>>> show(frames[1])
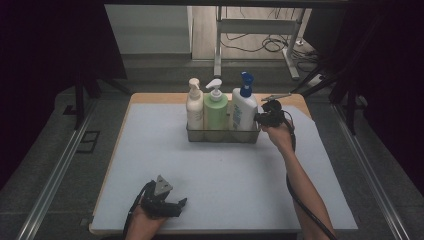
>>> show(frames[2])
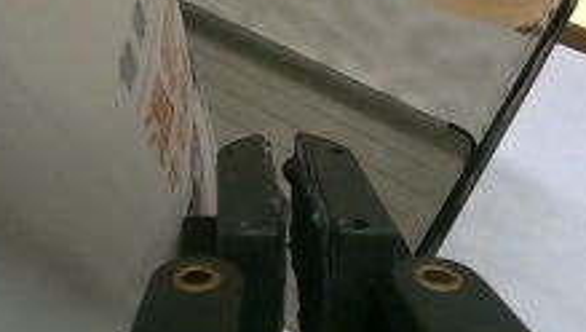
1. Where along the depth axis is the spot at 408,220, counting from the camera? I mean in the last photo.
Somewhere near 193 mm.
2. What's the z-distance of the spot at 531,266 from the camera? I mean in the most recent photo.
186 mm.
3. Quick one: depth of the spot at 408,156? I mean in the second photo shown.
Looks like 205 mm.
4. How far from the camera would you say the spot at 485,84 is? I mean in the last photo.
About 186 mm.
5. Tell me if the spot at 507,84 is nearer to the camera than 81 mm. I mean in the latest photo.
no
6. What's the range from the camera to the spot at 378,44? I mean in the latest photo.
It's about 200 mm away.
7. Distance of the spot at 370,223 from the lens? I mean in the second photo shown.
About 81 mm from the camera.
